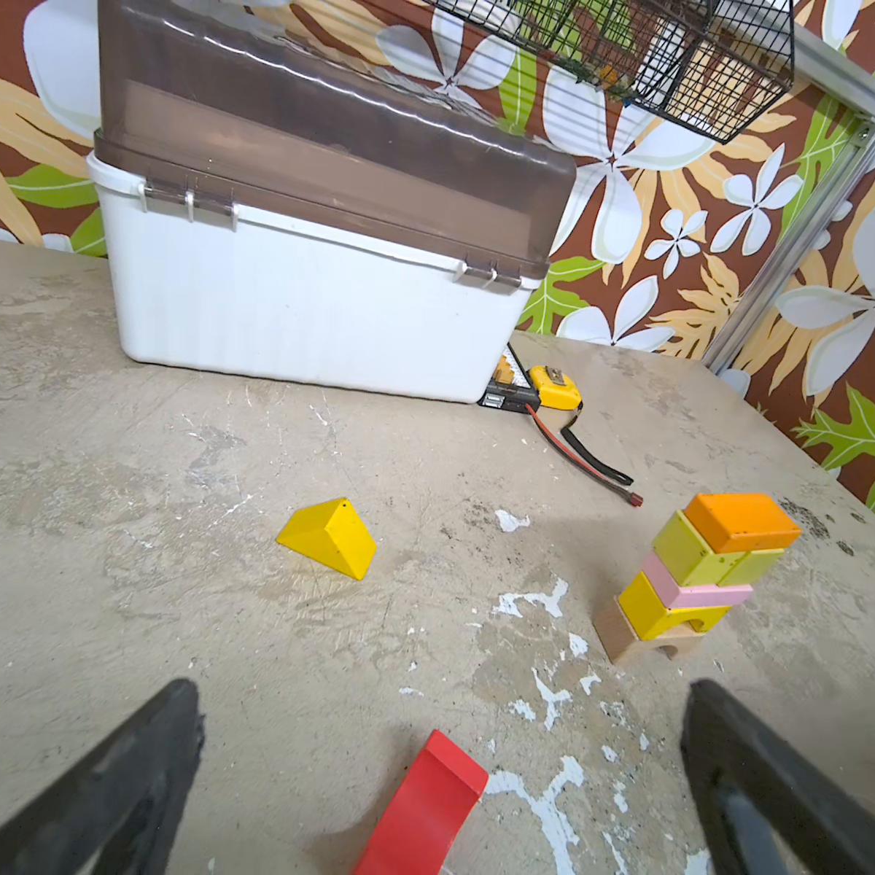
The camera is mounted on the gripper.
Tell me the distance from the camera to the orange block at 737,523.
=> Roughly 10.2 in
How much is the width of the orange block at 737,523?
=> Roughly 1.3 in
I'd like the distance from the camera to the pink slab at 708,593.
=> Roughly 11.1 in
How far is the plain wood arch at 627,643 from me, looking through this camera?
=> Roughly 12.0 in
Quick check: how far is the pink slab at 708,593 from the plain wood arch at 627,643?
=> Roughly 2.2 in
